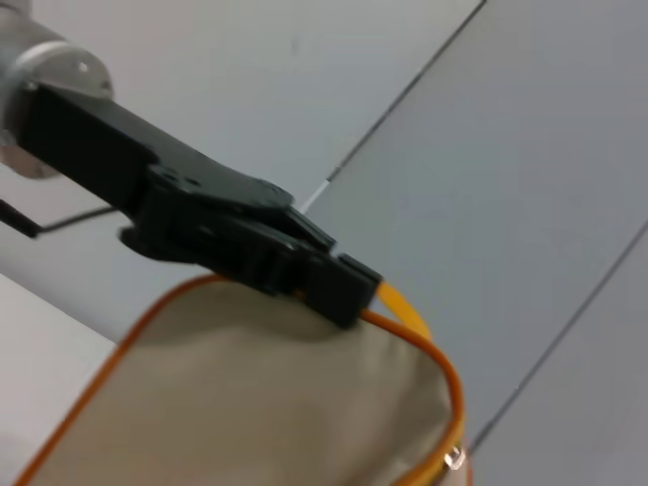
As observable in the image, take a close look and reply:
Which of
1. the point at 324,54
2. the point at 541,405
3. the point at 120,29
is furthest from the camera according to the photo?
the point at 324,54

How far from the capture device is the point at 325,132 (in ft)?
2.651

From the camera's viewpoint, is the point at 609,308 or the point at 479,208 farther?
the point at 479,208

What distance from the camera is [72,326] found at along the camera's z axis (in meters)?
0.697

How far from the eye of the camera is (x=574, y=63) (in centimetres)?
68.7

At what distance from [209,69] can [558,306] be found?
455 millimetres

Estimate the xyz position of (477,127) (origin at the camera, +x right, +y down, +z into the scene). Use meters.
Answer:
(0.171, -0.137, 0.719)

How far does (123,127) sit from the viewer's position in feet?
0.745

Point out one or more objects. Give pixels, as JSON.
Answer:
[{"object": "band", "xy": [410, 320]}]

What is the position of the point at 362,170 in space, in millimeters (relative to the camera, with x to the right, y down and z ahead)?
(42, -96, 794)

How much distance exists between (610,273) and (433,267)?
171 millimetres

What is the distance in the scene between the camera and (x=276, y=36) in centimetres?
73.2

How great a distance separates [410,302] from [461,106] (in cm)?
26.5

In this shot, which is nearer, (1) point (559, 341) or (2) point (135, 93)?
(1) point (559, 341)

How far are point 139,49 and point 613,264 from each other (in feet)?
1.705

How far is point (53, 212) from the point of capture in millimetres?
679

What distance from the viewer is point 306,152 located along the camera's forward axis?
0.805m

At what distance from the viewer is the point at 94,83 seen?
10.11 inches
